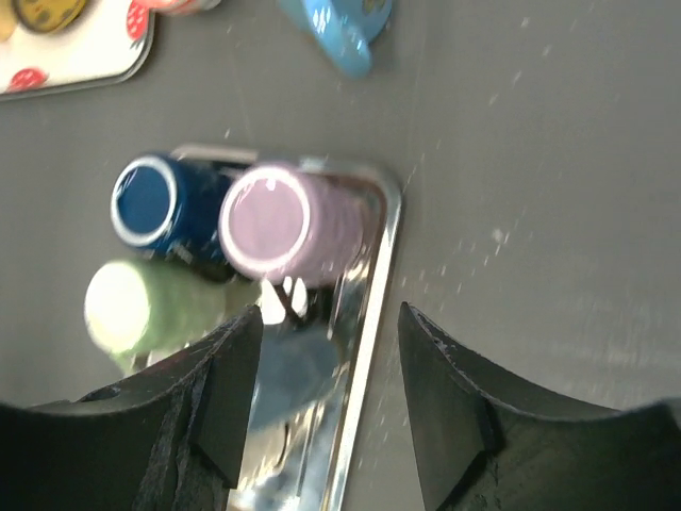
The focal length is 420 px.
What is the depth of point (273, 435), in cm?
36.2
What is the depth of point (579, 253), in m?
0.295
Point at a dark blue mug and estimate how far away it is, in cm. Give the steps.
Position in the image: (166, 199)
Endpoints: (162, 256), (182, 161)
Span in pixels = √((182 - 162)² + (256 - 161)²) = 97 px
Real span ≈ 7.9 cm
Depth = focal length · real span / span in pixels = 420 · 7.9 / 97 = 34.2 cm
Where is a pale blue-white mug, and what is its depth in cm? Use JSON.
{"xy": [344, 26], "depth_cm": 27.6}
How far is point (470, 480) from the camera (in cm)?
7.3
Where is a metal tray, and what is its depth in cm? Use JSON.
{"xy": [309, 481], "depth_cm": 36.4}
